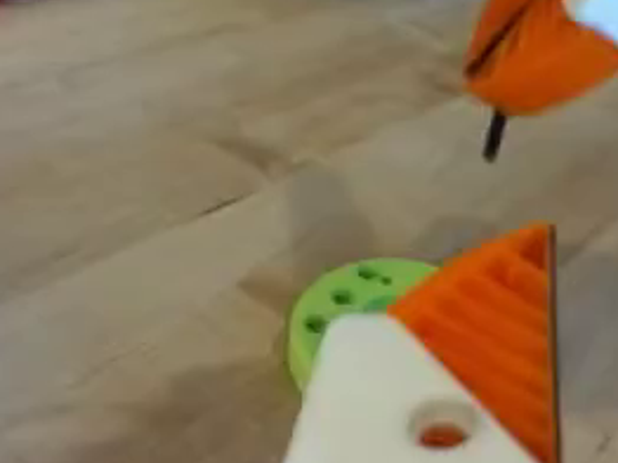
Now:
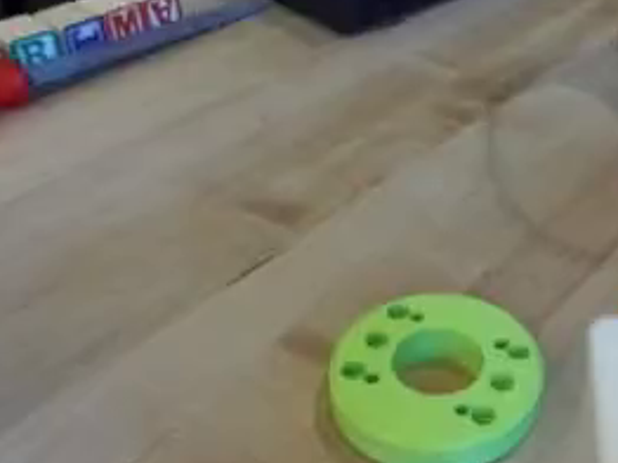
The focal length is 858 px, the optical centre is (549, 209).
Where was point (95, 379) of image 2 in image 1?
[42, 293]
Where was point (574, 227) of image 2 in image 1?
[548, 217]
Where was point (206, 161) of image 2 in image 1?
[182, 91]
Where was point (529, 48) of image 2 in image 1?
hidden
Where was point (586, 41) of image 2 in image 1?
hidden
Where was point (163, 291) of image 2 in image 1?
[124, 215]
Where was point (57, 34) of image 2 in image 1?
out of view
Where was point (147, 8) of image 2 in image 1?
out of view
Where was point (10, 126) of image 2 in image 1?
out of view
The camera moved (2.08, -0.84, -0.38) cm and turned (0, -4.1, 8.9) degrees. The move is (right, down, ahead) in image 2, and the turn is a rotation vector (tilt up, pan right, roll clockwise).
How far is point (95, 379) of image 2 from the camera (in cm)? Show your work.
In image 1: (42, 293)
Lens distortion: small
Without the rotation = (42, 293) rotated by (0, 4.1, -8.9) degrees = (139, 360)
Disparity in x = 139 − 95 = 44 px
Pixels from centre = 139 − 549 = -410 px
Depth = (focal length × move right − pixels from centre × move ahead) ÷ disparity = (858 × 2.08 − (-410) × (-0.38)) ÷ 44 = (1784.64 − 155.8) ÷ 44 = 1628.84 ÷ 44 = 37.0 cm
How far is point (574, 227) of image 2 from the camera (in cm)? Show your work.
In image 1: (548, 217)
Lens distortion: small
Without the rotation = (548, 217) rotated by (0, 4.1, -8.9) degrees = (611, 212)
Disparity in x = 611 − 574 = 37 px
Pixels from centre = 611 − 549 = 62 px
Depth = (focal length × move right − pixels from centre × move ahead) ÷ disparity = (858 × 2.08 − 62 × (-0.38)) ÷ 37 = (1784.64 − (-23.56)) ÷ 37 = 1808.2 ÷ 37 = 48.9 cm
